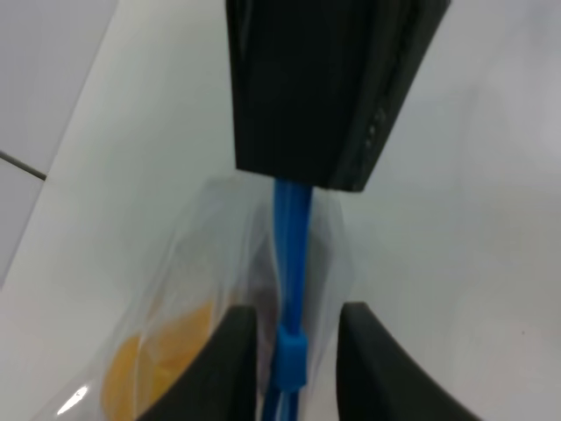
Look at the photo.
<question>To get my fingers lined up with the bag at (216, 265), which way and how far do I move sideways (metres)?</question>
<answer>0.048 metres left</answer>
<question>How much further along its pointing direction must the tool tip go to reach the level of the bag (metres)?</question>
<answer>0.212 metres</answer>
